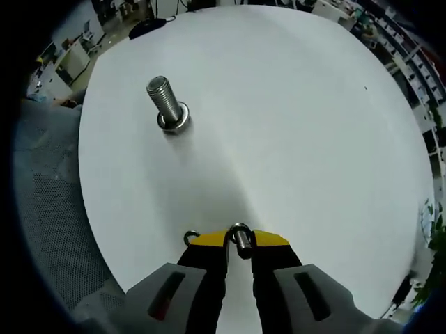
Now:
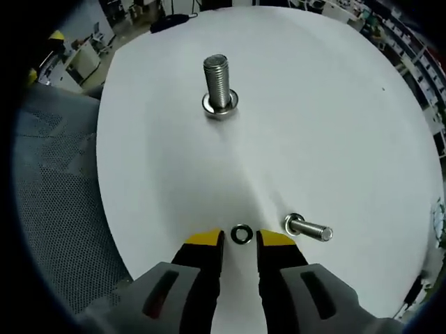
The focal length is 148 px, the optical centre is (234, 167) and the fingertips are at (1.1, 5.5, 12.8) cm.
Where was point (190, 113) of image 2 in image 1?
[154, 126]
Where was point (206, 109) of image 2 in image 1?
[160, 125]
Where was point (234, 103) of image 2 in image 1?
[184, 117]
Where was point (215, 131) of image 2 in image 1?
[173, 145]
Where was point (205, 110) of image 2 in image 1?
[159, 125]
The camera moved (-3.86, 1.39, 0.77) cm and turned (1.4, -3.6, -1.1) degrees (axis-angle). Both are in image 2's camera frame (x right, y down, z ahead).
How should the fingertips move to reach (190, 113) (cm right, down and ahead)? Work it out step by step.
Same point in image 1: (154, 126)
Lens distortion: too large to triangulate
Depth ≈ 14.9 cm
Right of the camera ≈ -4.7 cm
Down from the camera ≈ -5.8 cm
Offset = (right, down, depth) − fingertips = (-4.7, -5.8, 14.9) − (1.1, 5.5, 12.8) = (-5.8, -11.3, 2.1) cm
Would the fingertips close on that exact spot? no
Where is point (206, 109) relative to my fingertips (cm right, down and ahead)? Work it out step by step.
Same point in image 1: (160, 125)
Lens distortion: too large to triangulate
Depth ≈ 13.5 cm
Right of the camera ≈ -2.7 cm
Down from the camera ≈ -5.6 cm
Offset = (right, down, depth) − fingertips = (-2.7, -5.6, 13.5) − (1.1, 5.5, 12.8) = (-3.8, -11.1, 0.7) cm
Would the fingertips close on that exact spot? no
